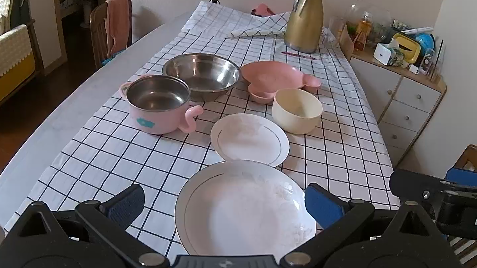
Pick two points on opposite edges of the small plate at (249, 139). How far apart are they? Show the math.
Actual span: about 16.2 cm
Edge pixels: (210, 133), (289, 144)
Span in pixels = sqrt((289 - 210)^2 + (144 - 133)^2) = 80 px
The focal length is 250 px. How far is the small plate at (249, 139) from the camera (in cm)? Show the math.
Distance = focal length * actual span / span in pixels = 250 * 16.2 / 80 = 50.6 cm
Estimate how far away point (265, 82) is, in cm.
69.9
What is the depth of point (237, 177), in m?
0.418
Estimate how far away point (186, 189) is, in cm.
36.6
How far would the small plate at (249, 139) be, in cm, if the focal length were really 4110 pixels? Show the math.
Distance = focal length * actual span / span in pixels = 4110 * 16.2 / 80 = 832.3 cm
